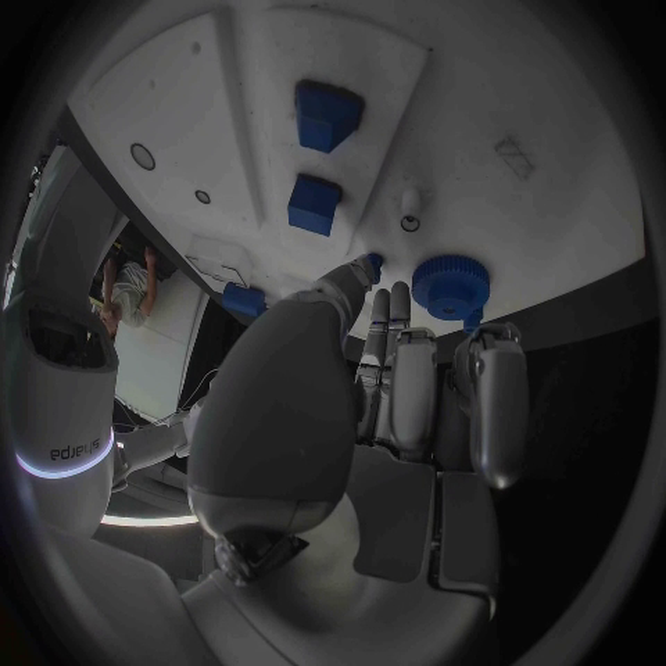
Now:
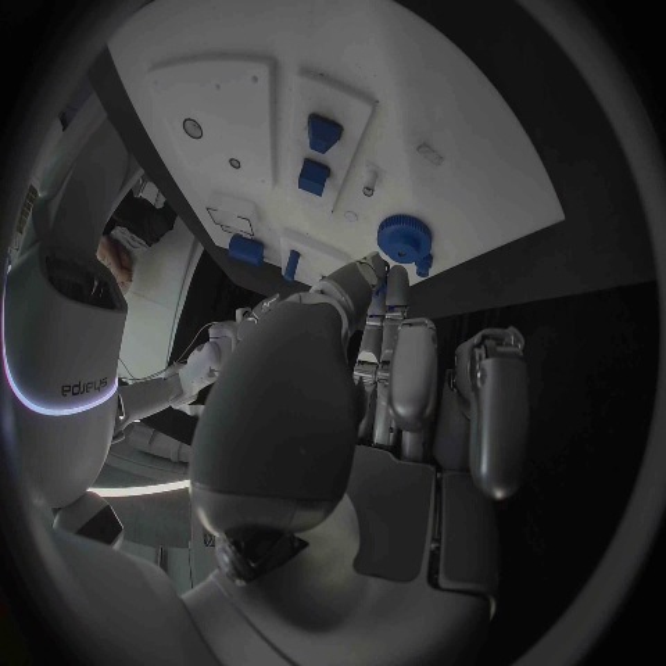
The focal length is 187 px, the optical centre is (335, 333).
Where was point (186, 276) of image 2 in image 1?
[197, 312]
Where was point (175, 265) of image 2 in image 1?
[186, 301]
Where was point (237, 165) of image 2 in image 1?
[207, 200]
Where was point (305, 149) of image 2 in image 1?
[297, 155]
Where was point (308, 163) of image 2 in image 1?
[304, 181]
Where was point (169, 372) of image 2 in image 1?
[174, 420]
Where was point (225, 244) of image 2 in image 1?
[221, 291]
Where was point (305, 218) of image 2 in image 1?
[310, 263]
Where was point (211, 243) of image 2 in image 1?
[208, 288]
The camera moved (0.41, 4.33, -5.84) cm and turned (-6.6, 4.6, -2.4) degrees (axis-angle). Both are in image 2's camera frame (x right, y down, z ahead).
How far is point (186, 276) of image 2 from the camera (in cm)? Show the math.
Same point in image 1: (197, 312)
Lens distortion: too large to triangulate
Estimated depth ~ 121.2 cm
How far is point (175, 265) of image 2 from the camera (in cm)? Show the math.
Same point in image 1: (186, 301)
Lens distortion: too large to triangulate
Estimated depth ~ 114.7 cm
